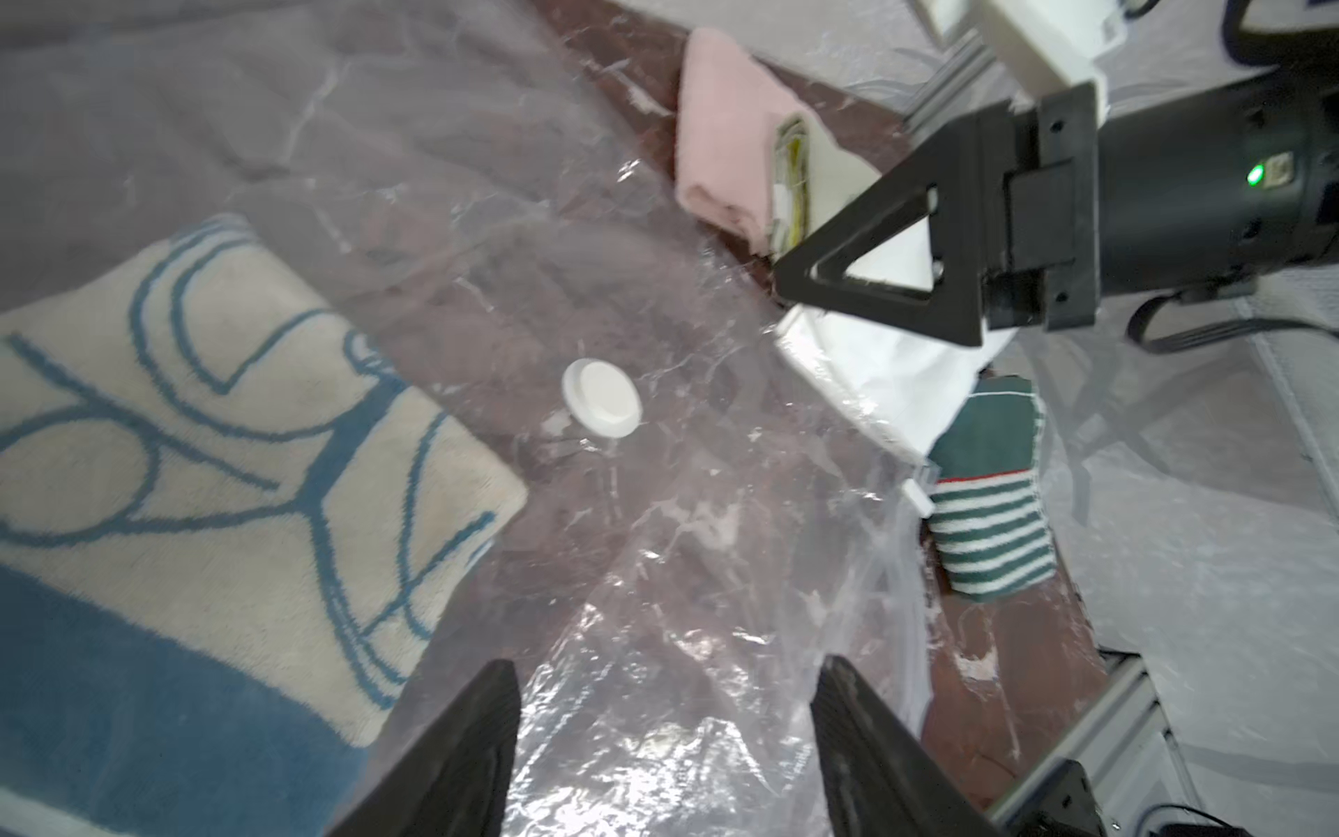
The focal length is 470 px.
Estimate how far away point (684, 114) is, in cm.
40.2
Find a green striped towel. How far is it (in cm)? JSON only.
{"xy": [987, 521], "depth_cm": 42.1}
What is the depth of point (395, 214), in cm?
28.2
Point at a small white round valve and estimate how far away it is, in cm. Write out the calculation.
Location: (602, 396)
Edge pixels: (569, 365), (634, 429)
Size in the image = √((634 - 569)² + (429 - 365)²) = 91 px
Physical size ≈ 5.8 cm
Depth = focal length · physical size / size in the image = 470 · 5.8 / 91 = 30.0 cm
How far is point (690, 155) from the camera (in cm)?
38.6
